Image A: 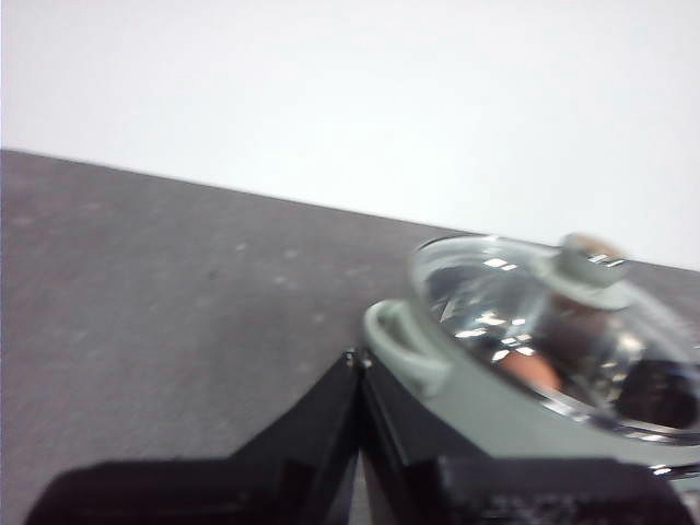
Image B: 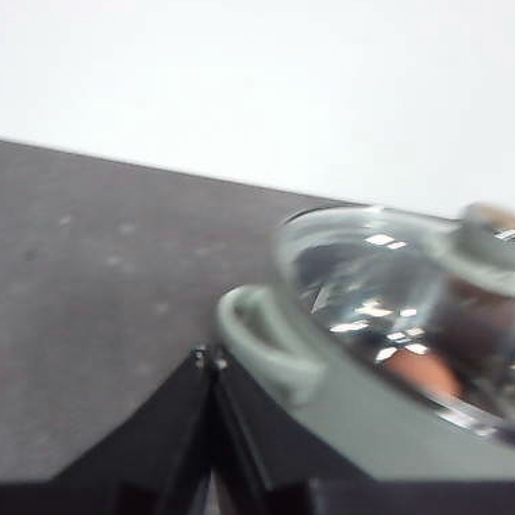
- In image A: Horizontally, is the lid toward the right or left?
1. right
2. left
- 1. right
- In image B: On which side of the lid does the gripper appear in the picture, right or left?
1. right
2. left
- 2. left
